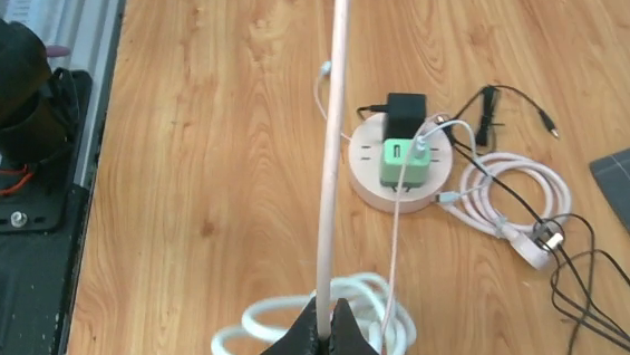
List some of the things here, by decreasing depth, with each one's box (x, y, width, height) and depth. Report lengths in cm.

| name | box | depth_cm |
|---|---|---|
| black cable | [453, 84, 107, 66] | 53.1 |
| round white power strip | [348, 114, 105, 99] | 47.1 |
| green charger | [380, 138, 52, 51] | 42.7 |
| black power adapter | [384, 93, 43, 48] | 41.8 |

